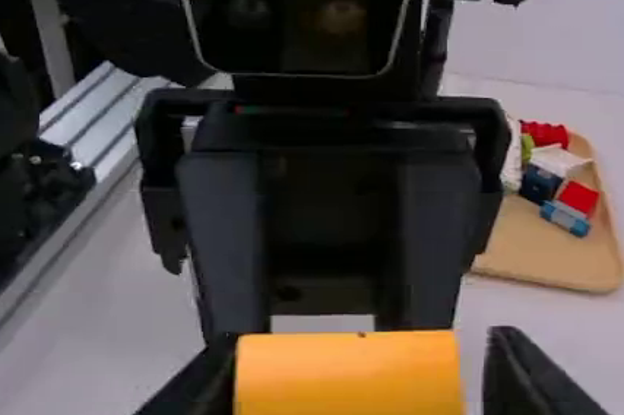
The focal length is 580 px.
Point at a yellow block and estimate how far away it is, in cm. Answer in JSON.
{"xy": [339, 414], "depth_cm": 7.8}
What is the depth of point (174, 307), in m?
0.461
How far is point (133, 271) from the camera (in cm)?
49.0
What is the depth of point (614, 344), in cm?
46.0
